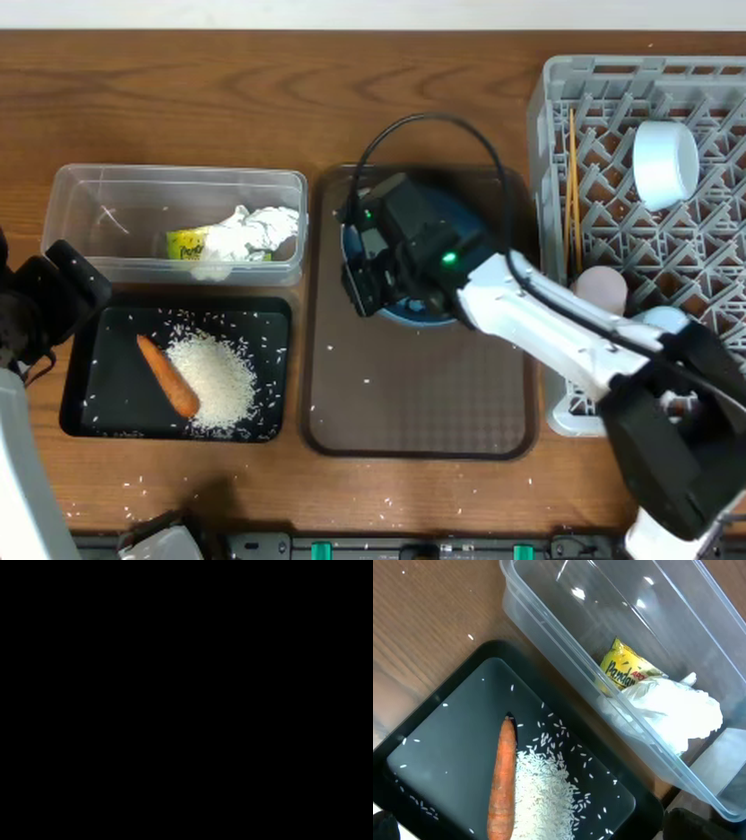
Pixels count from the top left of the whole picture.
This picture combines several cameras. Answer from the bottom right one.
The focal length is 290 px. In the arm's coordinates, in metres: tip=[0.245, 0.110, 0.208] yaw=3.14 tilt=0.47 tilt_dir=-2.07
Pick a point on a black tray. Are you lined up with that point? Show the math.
Black tray: at (410, 762)
Spot straight below the gripper: (478, 743)
Gap right in the image: about -0.068 m
Gap up in the image: about -0.018 m
Image right, in the arm's axes = (cos(yaw), sin(yaw)) = (cos(3.14), sin(3.14)) = (-1.000, 0.002)
Image up, in the arm's axes = (-sin(yaw), cos(yaw)) = (-0.002, -1.000)
Move = gap right * image right + gap up * image up = -0.068 * (-1.000, 0.002) + (-0.018) * (-0.002, -1.000) = (0.068, 0.018) m
Goal = tip + move = (0.245, 0.110) + (0.068, 0.018) = (0.313, 0.128) m
Length of the move = sqrt(0.068^2 + 0.018^2) = 0.070 m
Lined up (within 0.02 m)? 0.070 >= 0.02, so no
